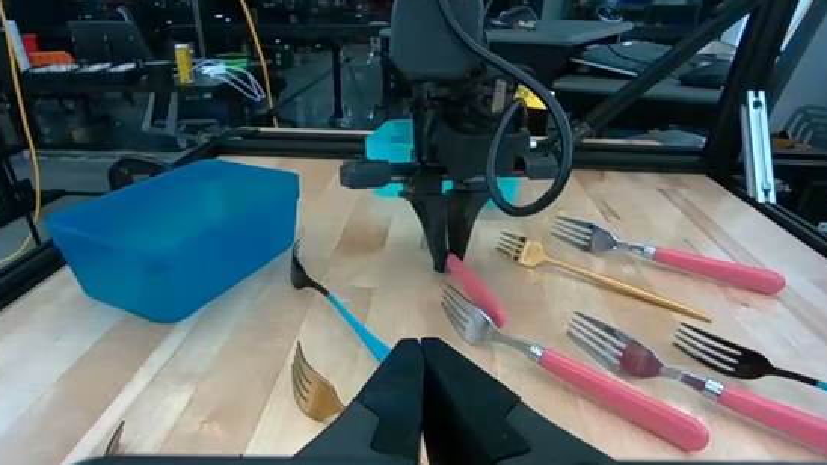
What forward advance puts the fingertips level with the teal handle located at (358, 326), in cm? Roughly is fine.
23 centimetres
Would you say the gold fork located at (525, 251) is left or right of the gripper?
right
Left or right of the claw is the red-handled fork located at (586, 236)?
right
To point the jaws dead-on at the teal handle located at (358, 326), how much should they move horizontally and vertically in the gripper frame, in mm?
left 20 millimetres / down 105 millimetres
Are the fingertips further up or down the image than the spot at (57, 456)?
up
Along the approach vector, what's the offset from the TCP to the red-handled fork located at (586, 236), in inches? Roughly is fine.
15 inches
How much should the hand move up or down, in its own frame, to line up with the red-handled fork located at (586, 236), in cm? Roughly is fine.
down 8 centimetres
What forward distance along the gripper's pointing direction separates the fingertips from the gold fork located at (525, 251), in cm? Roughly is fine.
33 centimetres
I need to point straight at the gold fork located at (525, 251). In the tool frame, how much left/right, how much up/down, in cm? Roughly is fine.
right 13 centimetres / down 8 centimetres
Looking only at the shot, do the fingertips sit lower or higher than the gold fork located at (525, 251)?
lower
